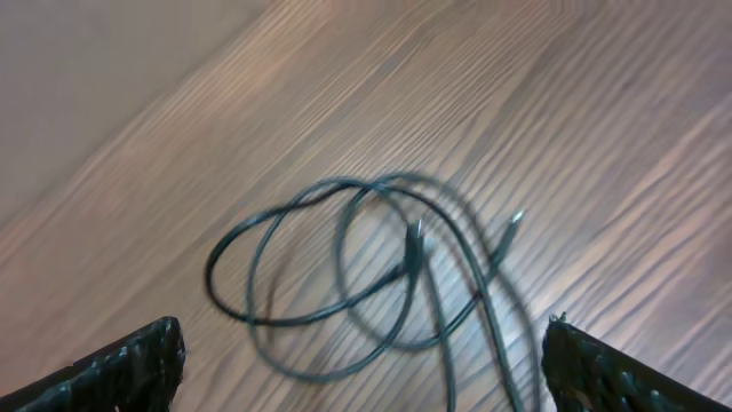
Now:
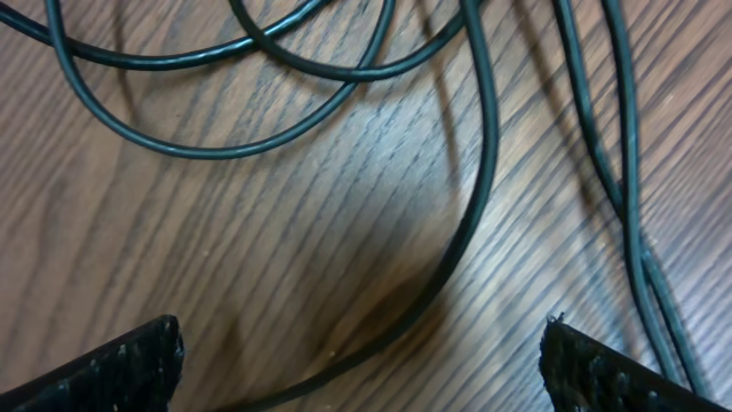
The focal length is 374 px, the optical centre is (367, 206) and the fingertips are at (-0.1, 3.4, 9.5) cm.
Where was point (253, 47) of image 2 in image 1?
[340, 308]
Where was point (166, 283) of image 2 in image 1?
out of view
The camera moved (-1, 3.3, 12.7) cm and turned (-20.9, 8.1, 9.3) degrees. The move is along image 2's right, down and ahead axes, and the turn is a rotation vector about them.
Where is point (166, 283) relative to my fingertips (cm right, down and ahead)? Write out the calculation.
In image 1: out of view, so can't triangulate
Depth by eye ≈ 14.1 cm
Right of the camera = (x - centre x) · depth / focal length = (166 - 367) · 14.1 / 374 = -7.6 cm
Down from the camera = (y - centre y) · depth / focal length = (283 - 206) · 14.1 / 374 = 2.9 cm
From the fingertips = (right, down, depth) - fingertips = (-7.6, 2.9, 14.1) - (-0.1, 3.4, 9.5) = (-7.5, -0.5, 4.6) cm
Between the fingers? no
